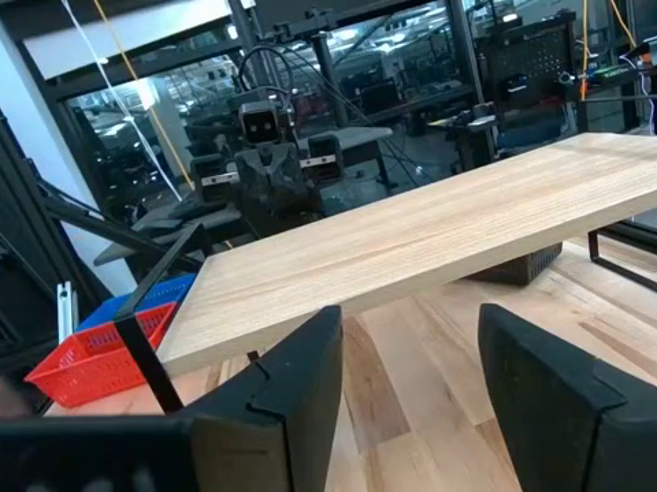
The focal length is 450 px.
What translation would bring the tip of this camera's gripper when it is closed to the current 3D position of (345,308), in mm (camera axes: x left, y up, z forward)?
(12, -16, 145)

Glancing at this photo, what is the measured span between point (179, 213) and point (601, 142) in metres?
1.249

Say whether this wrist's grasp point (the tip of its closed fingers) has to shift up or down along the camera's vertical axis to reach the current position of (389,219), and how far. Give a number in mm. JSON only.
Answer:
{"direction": "up", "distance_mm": 41}

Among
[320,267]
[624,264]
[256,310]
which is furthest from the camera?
[624,264]

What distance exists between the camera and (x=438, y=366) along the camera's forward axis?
409mm

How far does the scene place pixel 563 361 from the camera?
0.071 metres

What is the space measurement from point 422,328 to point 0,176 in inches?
26.92

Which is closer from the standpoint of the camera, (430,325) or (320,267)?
(320,267)

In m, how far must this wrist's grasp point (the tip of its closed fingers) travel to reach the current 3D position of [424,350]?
0.351

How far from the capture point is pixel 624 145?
14.04 inches

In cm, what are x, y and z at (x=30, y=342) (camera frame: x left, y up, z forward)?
(54.6, -17.9, 88.2)

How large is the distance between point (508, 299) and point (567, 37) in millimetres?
2551

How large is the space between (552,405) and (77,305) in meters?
0.860

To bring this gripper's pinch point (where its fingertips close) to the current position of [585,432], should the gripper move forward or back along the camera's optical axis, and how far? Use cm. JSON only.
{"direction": "back", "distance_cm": 4.8}

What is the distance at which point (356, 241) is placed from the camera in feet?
1.108

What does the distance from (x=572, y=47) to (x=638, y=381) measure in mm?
2932

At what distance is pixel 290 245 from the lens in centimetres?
38.2

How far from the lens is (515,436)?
82 mm

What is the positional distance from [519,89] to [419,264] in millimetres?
2669

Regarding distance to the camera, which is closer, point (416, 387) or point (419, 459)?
point (419, 459)

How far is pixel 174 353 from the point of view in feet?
0.831

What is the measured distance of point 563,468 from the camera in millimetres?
65

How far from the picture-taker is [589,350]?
36.1cm

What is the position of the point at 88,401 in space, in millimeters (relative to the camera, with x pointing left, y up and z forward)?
(299, -195, 591)

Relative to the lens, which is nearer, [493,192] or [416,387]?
[493,192]

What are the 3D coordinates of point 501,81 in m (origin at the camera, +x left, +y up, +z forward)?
(-1.014, 0.965, 2.525)

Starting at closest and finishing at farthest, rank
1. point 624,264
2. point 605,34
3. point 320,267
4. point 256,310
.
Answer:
point 256,310, point 320,267, point 624,264, point 605,34
